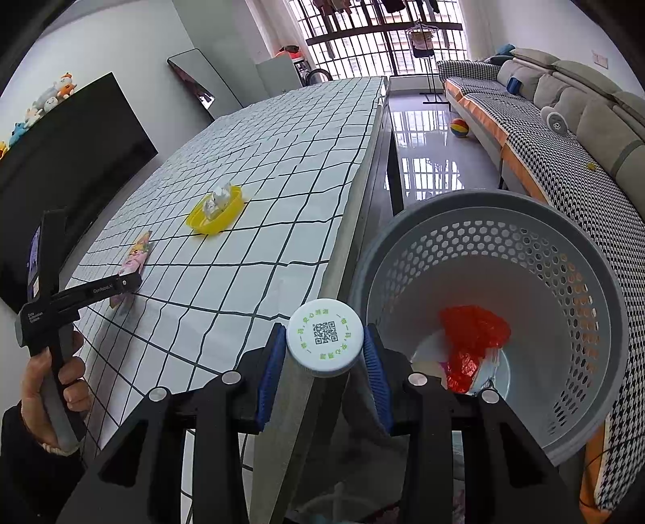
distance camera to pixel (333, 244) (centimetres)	17.9
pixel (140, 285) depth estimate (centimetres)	24.6
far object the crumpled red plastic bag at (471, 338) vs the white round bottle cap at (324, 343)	crumpled red plastic bag
